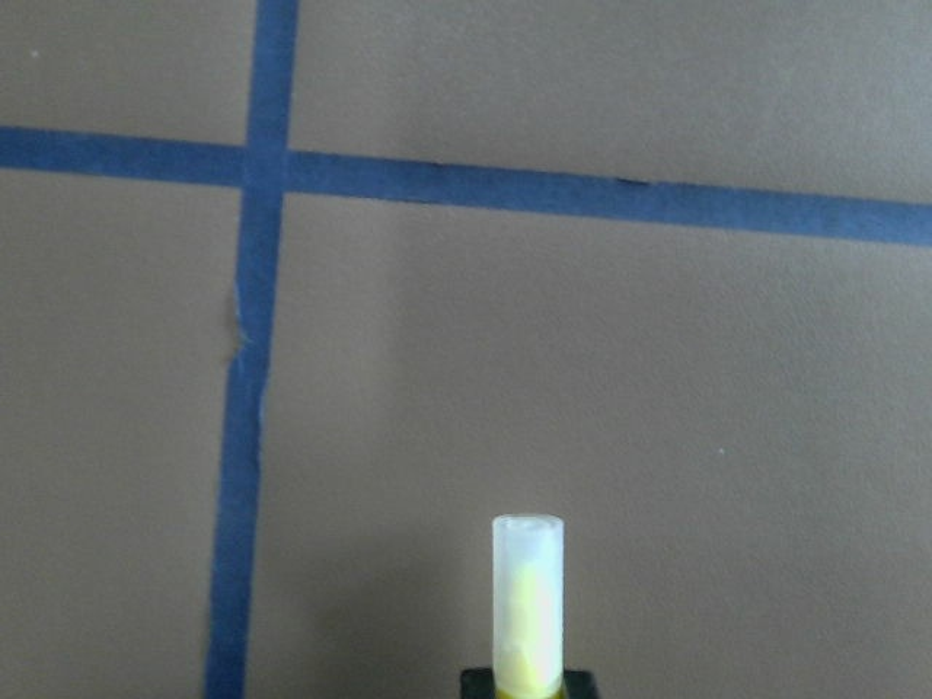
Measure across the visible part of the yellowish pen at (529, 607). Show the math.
Real span ≈ 1.4 cm
Opposite edges: (492, 607), (562, 607)
Apparent span = 562 − 492 = 70 px
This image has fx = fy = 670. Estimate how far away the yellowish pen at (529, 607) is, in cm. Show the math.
Distance from the camera = focal length × real span ÷ apparent span = 670 × 1.4 ÷ 70 = 13.4 cm
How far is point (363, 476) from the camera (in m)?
0.165
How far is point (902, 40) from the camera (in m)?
0.168
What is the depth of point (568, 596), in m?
0.166
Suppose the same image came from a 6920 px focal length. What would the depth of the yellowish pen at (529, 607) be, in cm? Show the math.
Distance from the camera = focal length × real span ÷ apparent span = 6920 × 1.4 ÷ 70 = 138.4 cm
